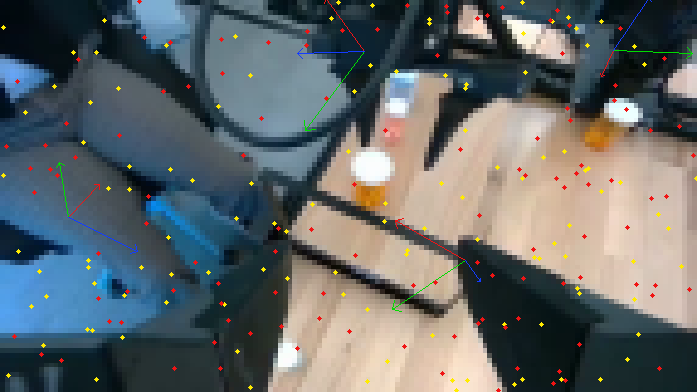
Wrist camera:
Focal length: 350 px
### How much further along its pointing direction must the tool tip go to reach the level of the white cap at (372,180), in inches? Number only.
10.4

